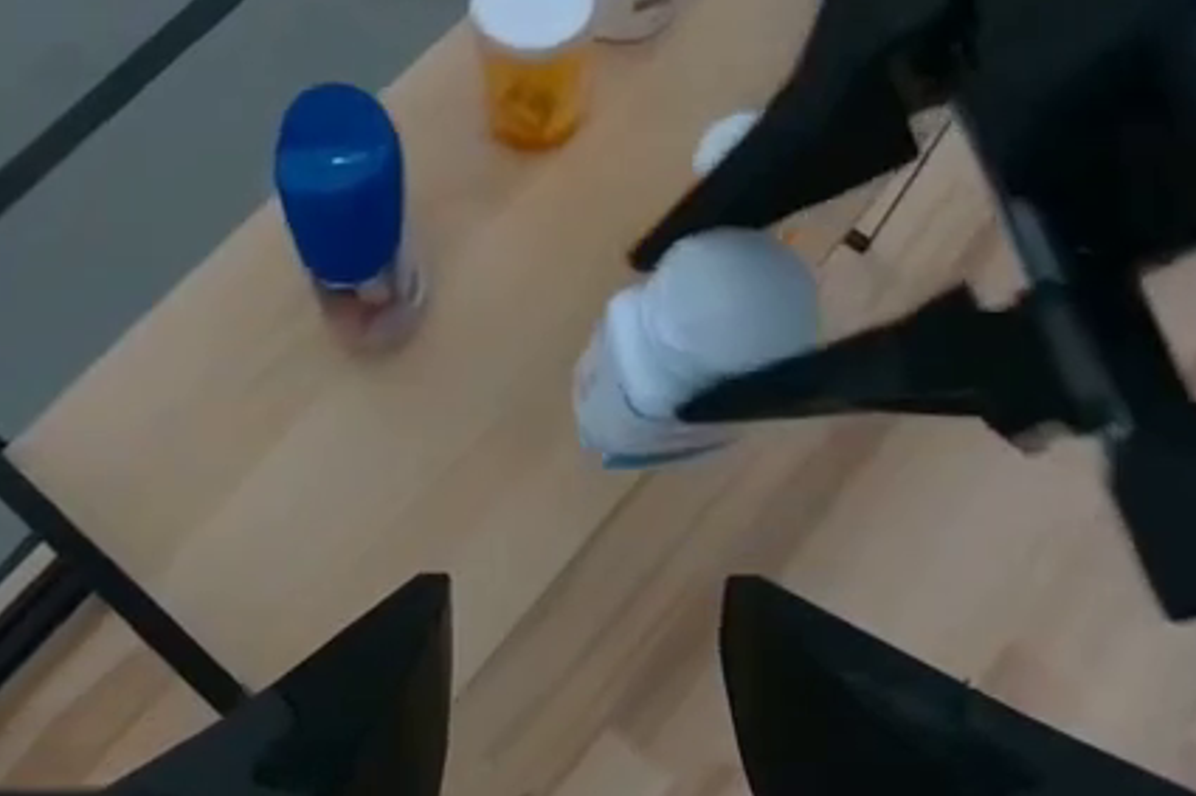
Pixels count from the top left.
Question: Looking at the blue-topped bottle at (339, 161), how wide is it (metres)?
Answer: 0.037

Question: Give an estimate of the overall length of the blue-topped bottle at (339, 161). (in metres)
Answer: 0.093

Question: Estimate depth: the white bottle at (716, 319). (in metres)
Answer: 0.209

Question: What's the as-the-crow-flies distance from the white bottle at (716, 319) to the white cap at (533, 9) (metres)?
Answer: 0.183

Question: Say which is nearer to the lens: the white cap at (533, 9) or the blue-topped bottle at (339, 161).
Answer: blue-topped bottle

